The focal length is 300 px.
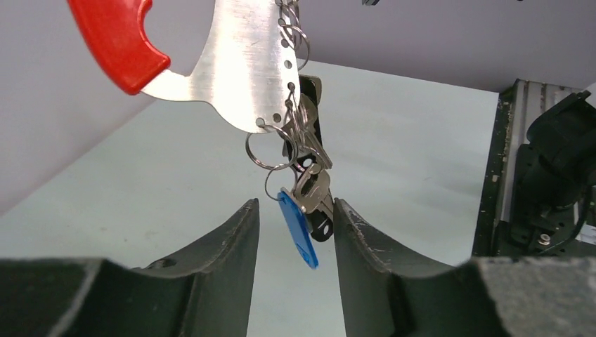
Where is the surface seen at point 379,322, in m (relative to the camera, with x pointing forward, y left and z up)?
(0.064, -0.017, -0.033)

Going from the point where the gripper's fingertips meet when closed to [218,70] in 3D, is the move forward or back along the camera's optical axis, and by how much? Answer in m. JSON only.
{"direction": "back", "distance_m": 0.022}

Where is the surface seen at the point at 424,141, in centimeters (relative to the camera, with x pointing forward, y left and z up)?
(53.5, -22.0, 4.9)

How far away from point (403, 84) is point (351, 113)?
0.500 ft

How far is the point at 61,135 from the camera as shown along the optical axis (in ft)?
1.85

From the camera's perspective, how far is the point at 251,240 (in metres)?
0.11

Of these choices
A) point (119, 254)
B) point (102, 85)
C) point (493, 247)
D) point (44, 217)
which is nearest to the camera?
point (493, 247)

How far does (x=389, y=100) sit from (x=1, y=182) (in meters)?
0.72

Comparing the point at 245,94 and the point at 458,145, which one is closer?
the point at 245,94

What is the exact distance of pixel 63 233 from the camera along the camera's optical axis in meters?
0.47

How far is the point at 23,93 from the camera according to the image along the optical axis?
49.7 cm

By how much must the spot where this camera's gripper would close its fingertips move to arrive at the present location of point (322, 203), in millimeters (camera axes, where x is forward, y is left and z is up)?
(18, -14, 0)

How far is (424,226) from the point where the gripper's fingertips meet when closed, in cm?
33.2

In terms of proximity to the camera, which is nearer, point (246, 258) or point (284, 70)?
point (246, 258)

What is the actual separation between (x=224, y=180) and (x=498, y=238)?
41.6 cm

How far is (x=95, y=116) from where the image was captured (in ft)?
1.99

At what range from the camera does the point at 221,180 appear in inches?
20.46

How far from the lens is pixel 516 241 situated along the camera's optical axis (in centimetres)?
38.4

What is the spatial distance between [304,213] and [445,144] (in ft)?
1.46

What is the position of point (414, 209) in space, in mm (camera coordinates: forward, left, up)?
(444, -168, -60)

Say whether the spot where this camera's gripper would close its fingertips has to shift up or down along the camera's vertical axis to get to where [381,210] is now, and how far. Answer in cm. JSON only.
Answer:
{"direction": "down", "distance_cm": 4.2}

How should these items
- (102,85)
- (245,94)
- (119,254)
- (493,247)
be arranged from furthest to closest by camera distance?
(102,85)
(119,254)
(493,247)
(245,94)

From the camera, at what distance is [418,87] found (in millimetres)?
645

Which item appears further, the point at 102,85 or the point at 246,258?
the point at 102,85

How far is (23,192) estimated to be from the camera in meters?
0.54

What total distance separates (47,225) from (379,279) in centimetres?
60.9

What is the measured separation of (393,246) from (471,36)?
0.68 m
